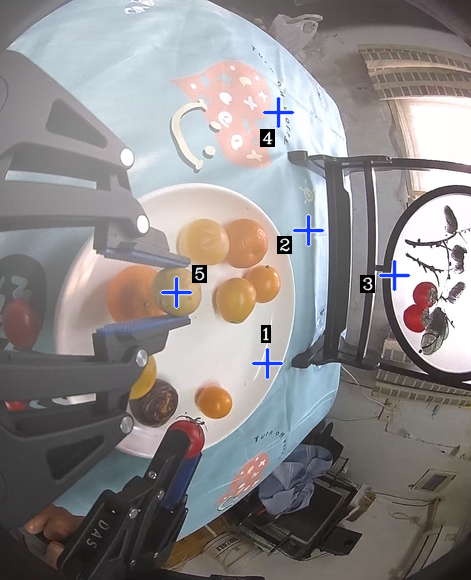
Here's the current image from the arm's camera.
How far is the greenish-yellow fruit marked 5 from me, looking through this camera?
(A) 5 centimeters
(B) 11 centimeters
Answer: (B) 11 centimeters
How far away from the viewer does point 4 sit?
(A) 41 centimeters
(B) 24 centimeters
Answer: (B) 24 centimeters
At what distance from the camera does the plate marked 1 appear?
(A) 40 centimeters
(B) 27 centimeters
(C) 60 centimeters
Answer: (B) 27 centimeters
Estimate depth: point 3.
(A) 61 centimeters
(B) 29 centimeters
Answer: (B) 29 centimeters
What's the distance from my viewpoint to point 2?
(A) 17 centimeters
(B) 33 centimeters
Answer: (B) 33 centimeters
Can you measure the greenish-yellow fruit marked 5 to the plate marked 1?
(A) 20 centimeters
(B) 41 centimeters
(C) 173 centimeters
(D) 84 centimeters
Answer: (A) 20 centimeters
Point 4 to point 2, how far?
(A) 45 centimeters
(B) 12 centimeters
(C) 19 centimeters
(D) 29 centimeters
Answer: (C) 19 centimeters
